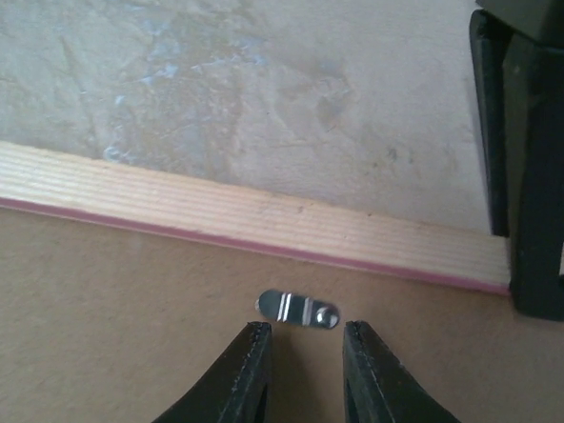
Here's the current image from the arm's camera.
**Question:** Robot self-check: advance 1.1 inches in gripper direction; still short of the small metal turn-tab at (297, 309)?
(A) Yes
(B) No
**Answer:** (B)

